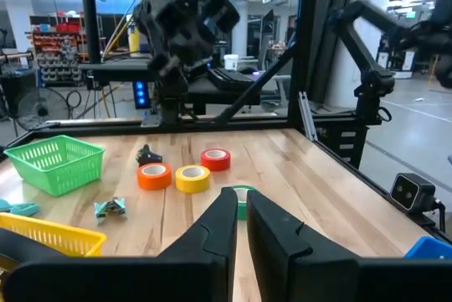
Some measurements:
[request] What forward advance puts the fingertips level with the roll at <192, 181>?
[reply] That'd be 321 mm.
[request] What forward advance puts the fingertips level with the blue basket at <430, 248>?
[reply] That'd be 117 mm.
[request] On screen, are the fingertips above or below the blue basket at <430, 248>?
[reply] In the shot, the fingertips are above the blue basket at <430, 248>.
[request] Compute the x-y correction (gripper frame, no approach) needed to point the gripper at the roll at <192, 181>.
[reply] Aligning the claw with the roll at <192, 181> in the gripper's frame takes 52 mm to the left and 146 mm down.
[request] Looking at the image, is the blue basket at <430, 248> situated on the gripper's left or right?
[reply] Hmm, right.
